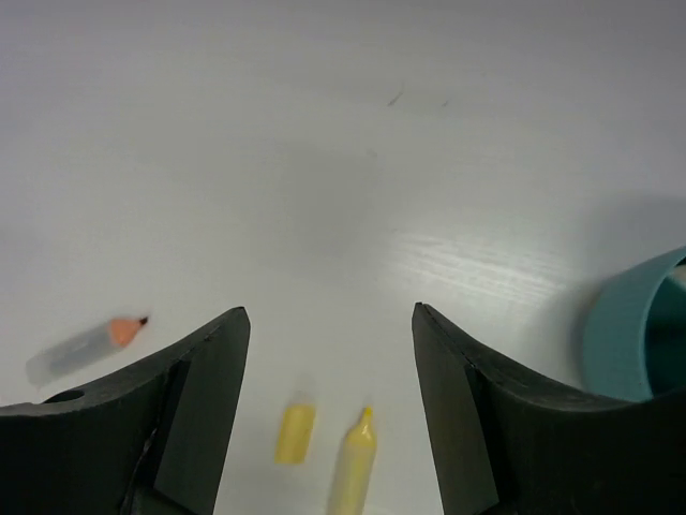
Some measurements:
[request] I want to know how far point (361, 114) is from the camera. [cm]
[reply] 36.5 cm.
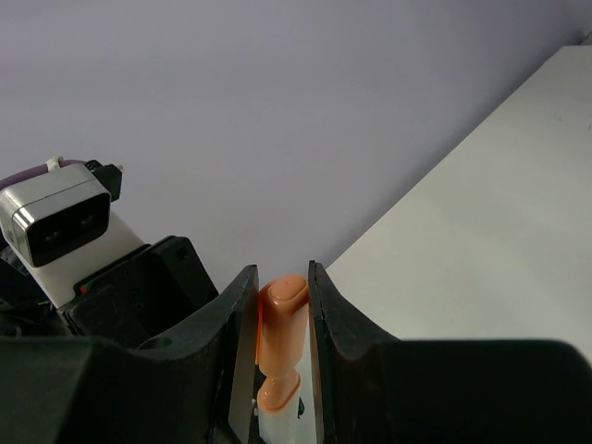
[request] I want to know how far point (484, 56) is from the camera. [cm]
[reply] 58.6 cm.
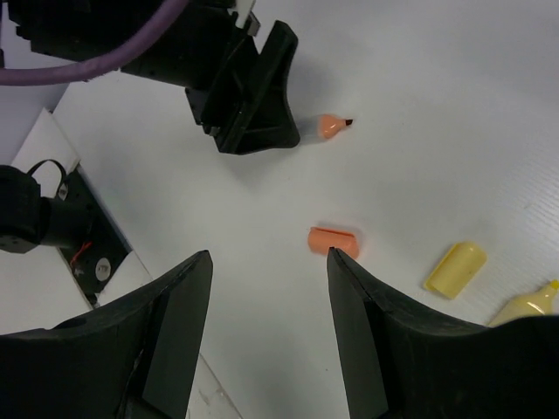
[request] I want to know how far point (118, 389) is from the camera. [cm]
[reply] 6.5 cm.
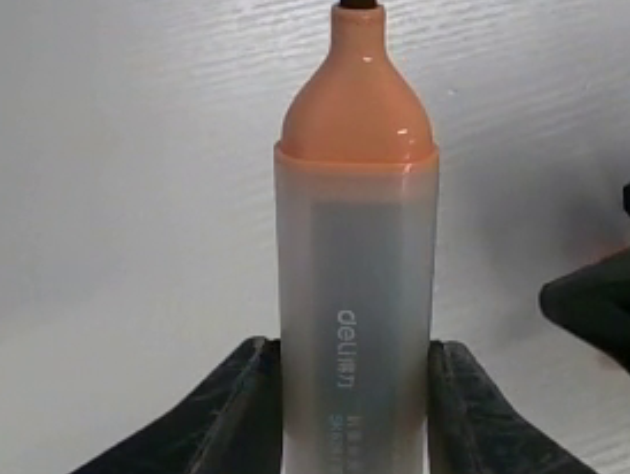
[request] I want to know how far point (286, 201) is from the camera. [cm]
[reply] 13.0 cm.
